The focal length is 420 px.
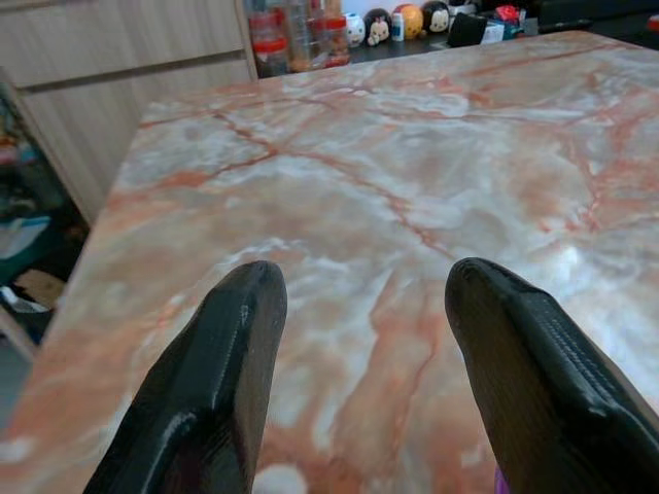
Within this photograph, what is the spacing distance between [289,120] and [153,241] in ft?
0.959

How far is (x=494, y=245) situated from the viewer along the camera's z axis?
1.136 feet

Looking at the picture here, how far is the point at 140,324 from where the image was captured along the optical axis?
1.040 ft

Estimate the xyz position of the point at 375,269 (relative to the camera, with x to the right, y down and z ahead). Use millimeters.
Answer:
(34, 18, 338)

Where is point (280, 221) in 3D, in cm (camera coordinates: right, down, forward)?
(-5.0, -2.4, 40.6)

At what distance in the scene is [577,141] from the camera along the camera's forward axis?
473mm

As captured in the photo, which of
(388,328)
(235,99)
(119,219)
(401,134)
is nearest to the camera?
(388,328)

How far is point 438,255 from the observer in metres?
0.344

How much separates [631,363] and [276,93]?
0.634 metres

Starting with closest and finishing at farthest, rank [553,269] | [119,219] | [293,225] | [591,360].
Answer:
1. [591,360]
2. [553,269]
3. [293,225]
4. [119,219]

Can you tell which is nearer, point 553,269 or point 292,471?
point 292,471

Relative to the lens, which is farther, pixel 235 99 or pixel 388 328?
pixel 235 99

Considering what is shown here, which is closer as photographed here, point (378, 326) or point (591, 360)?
point (591, 360)

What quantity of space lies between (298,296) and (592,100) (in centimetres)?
50.2

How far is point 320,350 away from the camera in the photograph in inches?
11.10

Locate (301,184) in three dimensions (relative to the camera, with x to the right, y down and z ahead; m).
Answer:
(-0.035, -0.067, 0.457)

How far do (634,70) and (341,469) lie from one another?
724 millimetres

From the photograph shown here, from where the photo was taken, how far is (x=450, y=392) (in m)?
0.248

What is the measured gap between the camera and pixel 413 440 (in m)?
0.228

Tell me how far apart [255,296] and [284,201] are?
0.363 m

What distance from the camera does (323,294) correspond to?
1.057 ft

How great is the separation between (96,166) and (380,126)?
0.834 meters

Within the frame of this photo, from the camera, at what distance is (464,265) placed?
0.333 ft
